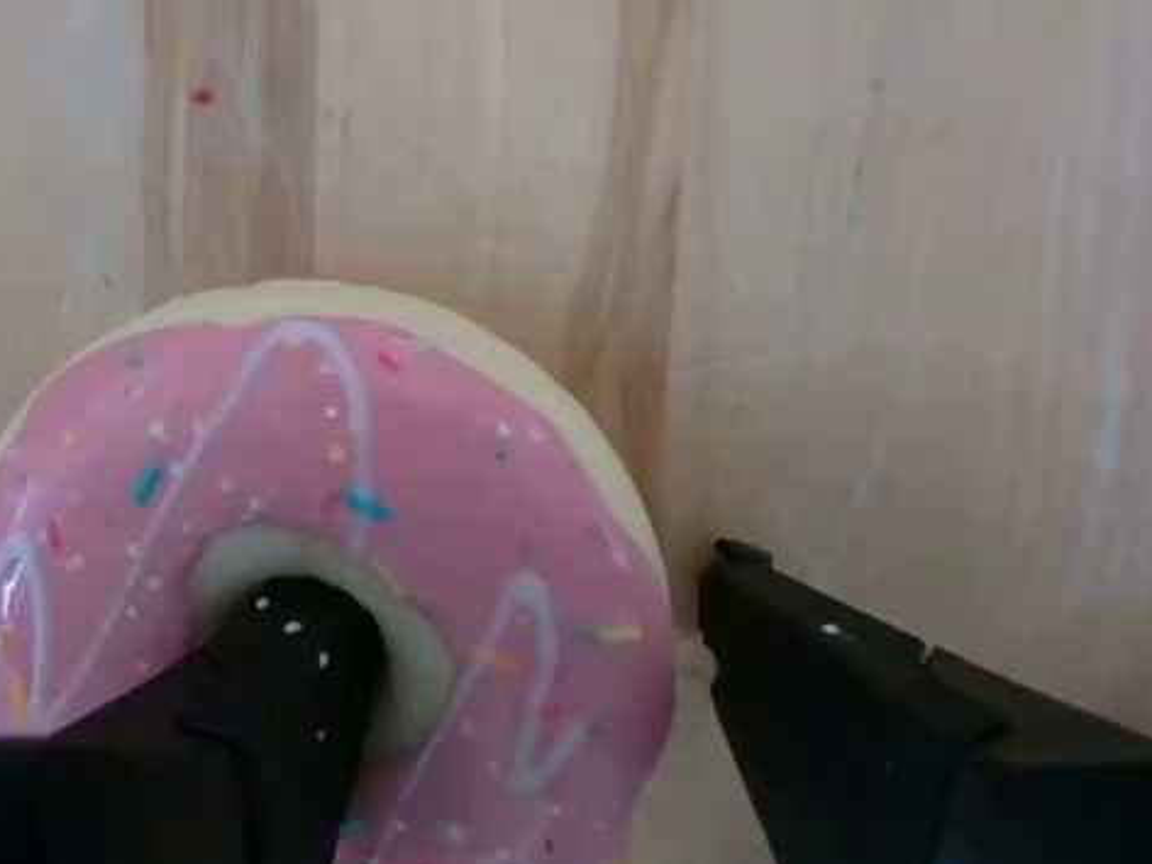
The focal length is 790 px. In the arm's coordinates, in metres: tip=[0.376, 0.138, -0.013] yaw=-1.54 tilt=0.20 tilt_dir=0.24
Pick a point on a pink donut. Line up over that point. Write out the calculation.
Pink donut: pixel (482, 538)
Going straight down, the gripper lands at: (537, 575)
Offset right in the picture ≈ -0.008 m
Offset up in the picture ≈ 0.014 m
Picture right, in the arm's axes = (cos(yaw), sin(yaw)) = (cos(-1.54), sin(-1.54)) = (0.031, -1.000)
Picture up, in the arm's axes = (-sin(yaw), cos(yaw)) = (1.000, 0.031)
Move = offset right × picture right + offset up × picture up = -0.008 × (0.031, -1.000) + 0.014 × (1.000, 0.031) = (0.014, 0.008) m
New position = tip + move = (0.376, 0.138) + (0.014, 0.008) = (0.390, 0.146) m
Distance to move = √(0.014² + 0.008²) = 0.016 m
Lined up to begin with (within 0.02 m)? 0.016 < 0.02, so yes
